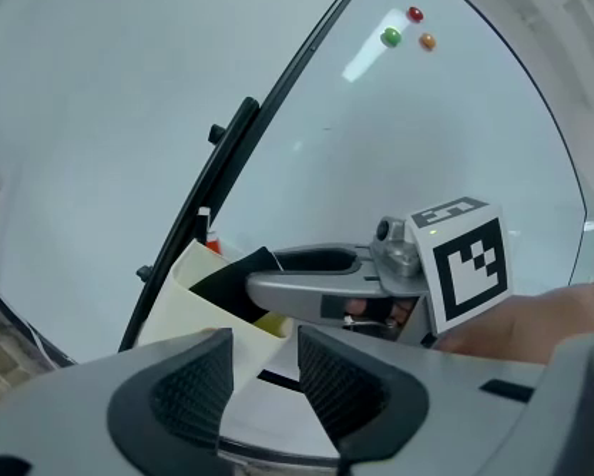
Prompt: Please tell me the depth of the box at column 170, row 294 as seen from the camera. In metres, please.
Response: 0.155 m.

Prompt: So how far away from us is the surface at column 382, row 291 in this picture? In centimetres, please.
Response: 14.1 cm.

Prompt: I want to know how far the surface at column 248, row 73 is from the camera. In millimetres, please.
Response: 226 mm.

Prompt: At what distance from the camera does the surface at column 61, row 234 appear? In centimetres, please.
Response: 20.8 cm.

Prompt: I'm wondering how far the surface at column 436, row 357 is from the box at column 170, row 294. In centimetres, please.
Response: 17.8 cm.

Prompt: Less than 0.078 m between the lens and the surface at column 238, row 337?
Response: No.

